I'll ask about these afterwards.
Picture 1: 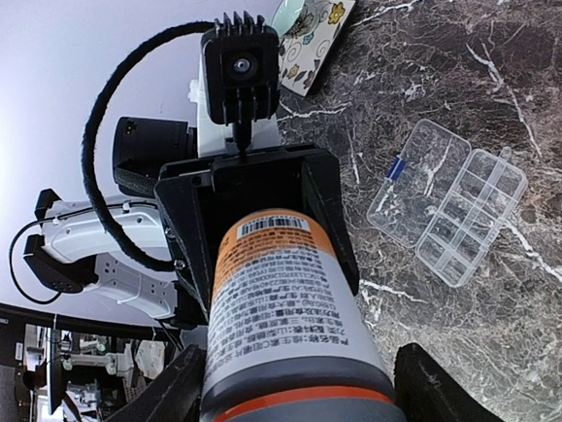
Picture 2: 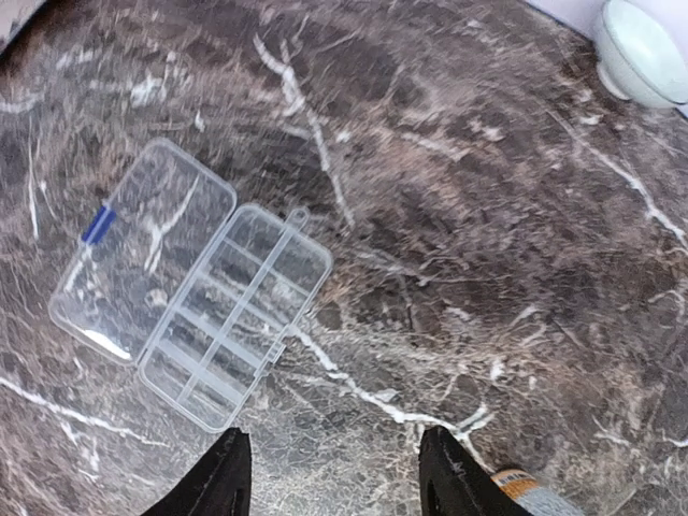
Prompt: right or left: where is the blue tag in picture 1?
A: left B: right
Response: B

